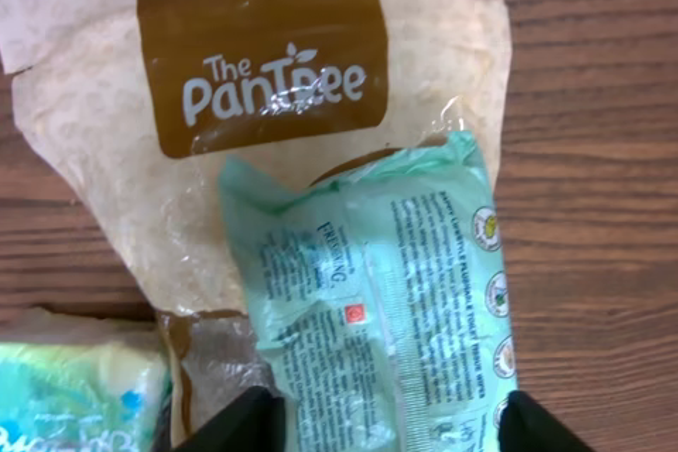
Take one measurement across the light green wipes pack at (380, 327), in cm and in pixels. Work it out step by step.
True span: about 7.0 cm
Opposite edges: (259, 342), (508, 313)
Span in the image = sqrt((508 - 259)^2 + (342 - 313)^2) = 251 px
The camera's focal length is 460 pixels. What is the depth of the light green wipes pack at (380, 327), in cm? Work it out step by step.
Distance = focal length * true span / span in the image = 460 * 7.0 / 251 = 12.8 cm
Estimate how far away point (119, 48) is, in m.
0.128
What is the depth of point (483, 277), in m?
0.128
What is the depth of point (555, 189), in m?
0.186
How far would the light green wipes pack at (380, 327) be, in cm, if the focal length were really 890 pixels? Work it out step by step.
Distance = focal length * true span / span in the image = 890 * 7.0 / 251 = 24.8 cm
